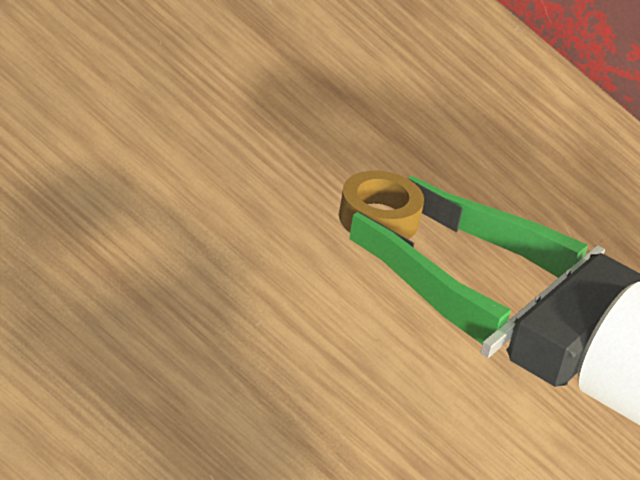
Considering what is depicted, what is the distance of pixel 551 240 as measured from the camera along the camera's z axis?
0.895m

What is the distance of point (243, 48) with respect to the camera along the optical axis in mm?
1124

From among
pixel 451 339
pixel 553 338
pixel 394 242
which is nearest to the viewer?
pixel 553 338

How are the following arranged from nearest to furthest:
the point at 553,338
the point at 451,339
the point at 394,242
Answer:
the point at 553,338 → the point at 394,242 → the point at 451,339

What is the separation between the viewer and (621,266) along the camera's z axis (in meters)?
0.877

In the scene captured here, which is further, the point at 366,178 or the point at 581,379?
the point at 366,178

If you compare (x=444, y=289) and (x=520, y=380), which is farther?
(x=520, y=380)

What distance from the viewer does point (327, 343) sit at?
1.080 metres

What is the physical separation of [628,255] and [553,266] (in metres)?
0.251

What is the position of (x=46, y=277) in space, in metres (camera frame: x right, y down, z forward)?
(-0.192, 0.026, 1.058)

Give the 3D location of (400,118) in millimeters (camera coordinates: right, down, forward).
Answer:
(61, -91, 1131)

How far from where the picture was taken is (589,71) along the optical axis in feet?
7.069

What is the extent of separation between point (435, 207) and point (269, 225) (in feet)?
0.659

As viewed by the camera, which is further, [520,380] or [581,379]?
[520,380]

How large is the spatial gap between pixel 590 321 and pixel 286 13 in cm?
41.2

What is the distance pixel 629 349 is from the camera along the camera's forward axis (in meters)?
0.807

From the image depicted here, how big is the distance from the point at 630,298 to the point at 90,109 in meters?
0.451

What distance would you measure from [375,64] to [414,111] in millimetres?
47

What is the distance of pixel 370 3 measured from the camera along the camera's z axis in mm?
1150

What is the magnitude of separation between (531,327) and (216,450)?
0.311 metres

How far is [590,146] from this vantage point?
115.2cm

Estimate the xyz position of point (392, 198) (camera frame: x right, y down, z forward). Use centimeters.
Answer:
(4.5, -2.6, 93.2)

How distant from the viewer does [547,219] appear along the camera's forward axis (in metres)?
1.131
